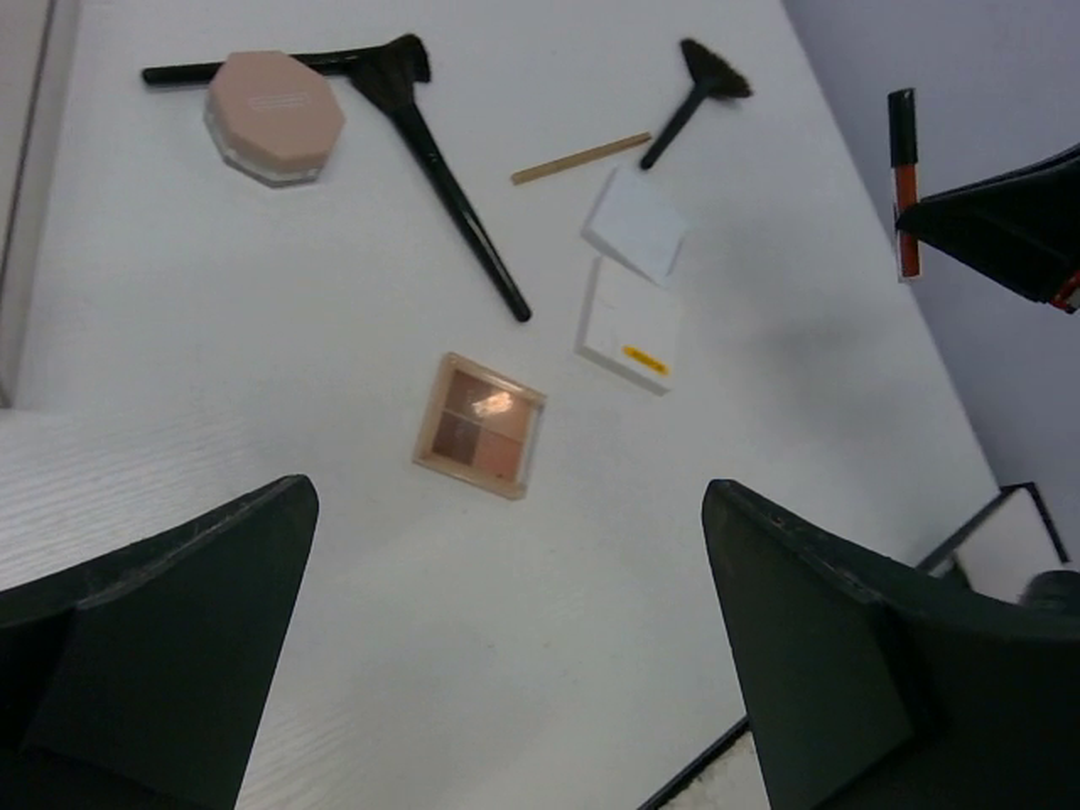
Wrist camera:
- If a robot used the round pink compact's position as its estimate of where the square pink-brown palette is, which way would that estimate be off in the image, left or right?
- left
- If this photo were rotated 180 degrees, would the round pink compact end up left of centre?
- no
- Suppose the picture is drawn on a screen starting at its top row. Which shows up first, the square pink-brown palette or the round pink compact?
- the round pink compact
- If a horizontal line sweeps down the photo from its top edge, which would it touch first, the square pink-brown palette or the round pink compact?
- the round pink compact
